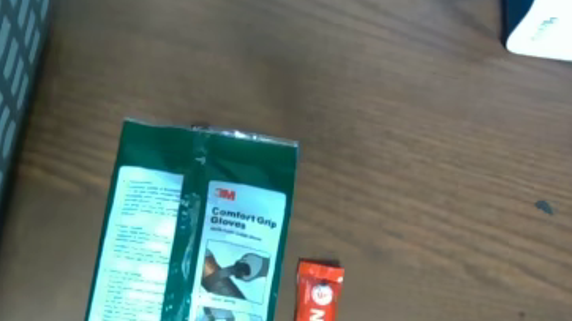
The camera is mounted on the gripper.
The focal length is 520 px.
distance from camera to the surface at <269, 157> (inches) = 16.1
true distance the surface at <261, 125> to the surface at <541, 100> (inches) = 9.6
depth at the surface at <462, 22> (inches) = 19.4
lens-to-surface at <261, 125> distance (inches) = 16.5
